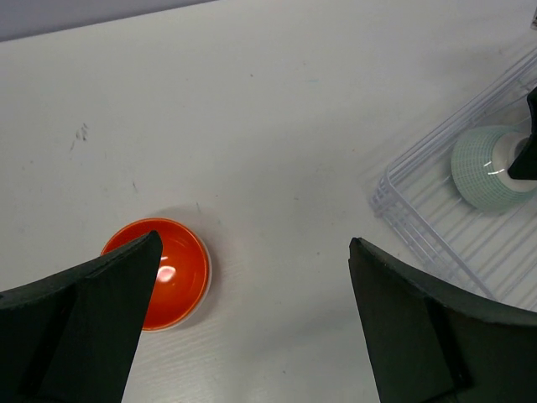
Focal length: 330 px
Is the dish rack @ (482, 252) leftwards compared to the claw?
no
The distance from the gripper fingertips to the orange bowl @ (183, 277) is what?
Right now, the orange bowl @ (183, 277) is 24.0 cm from the gripper tips.
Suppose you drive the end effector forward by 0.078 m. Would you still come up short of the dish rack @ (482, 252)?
yes
